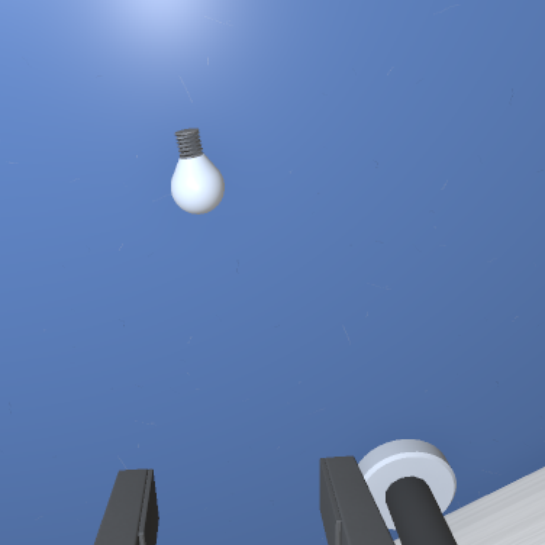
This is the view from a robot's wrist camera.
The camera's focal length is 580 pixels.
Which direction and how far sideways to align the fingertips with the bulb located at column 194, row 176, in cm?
left by 1.7 cm
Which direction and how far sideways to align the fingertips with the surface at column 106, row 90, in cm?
left by 7.6 cm
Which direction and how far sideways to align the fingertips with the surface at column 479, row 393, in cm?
right by 22.1 cm
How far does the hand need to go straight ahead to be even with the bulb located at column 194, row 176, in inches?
11.0 in
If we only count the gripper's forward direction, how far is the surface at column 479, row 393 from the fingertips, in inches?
12.6 in
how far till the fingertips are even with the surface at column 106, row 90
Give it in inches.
12.2 in
